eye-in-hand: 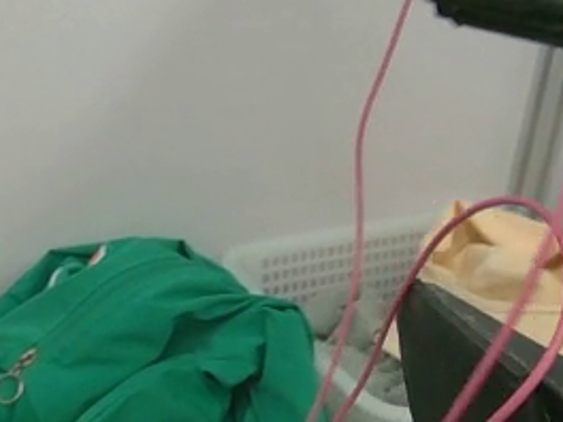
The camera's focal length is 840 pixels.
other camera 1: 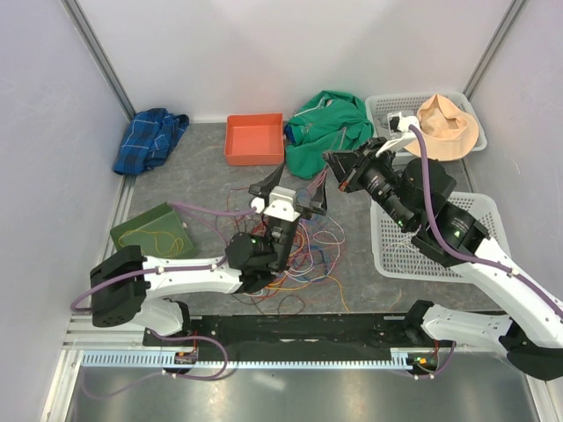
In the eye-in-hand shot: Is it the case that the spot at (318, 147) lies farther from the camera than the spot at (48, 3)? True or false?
True
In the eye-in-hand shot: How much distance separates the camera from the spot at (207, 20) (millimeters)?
689 mm
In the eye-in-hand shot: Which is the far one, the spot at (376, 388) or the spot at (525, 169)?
The spot at (525, 169)
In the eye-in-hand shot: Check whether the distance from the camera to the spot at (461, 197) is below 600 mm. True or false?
False
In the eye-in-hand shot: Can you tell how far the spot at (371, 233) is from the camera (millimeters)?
830 mm
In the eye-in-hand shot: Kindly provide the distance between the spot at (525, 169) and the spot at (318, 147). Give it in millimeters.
239 mm
